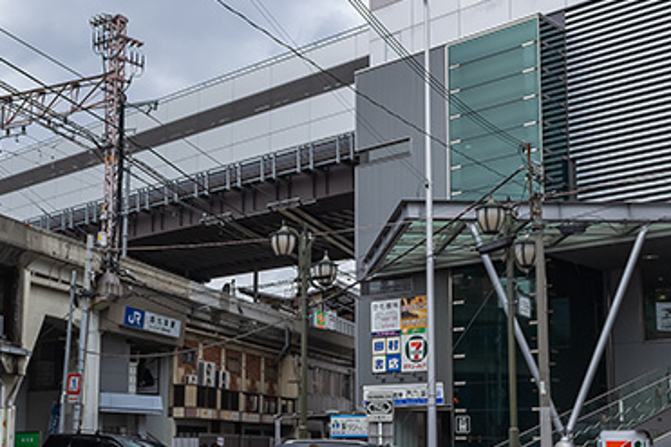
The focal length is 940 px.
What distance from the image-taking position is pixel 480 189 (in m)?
33.9

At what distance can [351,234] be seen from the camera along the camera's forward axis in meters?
50.3

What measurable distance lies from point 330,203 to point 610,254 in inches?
647

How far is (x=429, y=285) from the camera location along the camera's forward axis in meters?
25.5

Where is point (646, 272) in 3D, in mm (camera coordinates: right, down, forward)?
(10471, 1695, 32717)

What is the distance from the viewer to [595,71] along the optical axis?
106 ft

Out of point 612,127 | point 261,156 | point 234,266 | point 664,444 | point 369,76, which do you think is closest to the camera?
point 664,444

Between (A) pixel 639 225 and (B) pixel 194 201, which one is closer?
(A) pixel 639 225

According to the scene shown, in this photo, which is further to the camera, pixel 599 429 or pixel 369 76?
pixel 369 76

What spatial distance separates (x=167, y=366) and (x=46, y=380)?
5.59 metres

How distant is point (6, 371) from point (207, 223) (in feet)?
63.4

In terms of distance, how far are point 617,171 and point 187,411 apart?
20.9 meters

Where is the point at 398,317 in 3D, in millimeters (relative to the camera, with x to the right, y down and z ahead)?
(2261, 3405, 33919)

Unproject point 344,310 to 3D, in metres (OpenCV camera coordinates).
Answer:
(0.59, 5.92, 63.63)

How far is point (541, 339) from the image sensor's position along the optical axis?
1925 centimetres

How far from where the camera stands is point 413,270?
33922mm

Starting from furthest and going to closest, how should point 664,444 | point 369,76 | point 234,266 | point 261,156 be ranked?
1. point 234,266
2. point 261,156
3. point 369,76
4. point 664,444

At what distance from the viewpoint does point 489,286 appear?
3237 centimetres

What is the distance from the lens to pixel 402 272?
34103 millimetres

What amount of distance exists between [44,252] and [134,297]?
5451 millimetres

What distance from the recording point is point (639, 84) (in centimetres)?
3127

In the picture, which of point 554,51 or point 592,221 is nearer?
point 592,221

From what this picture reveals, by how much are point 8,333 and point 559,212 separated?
1722cm
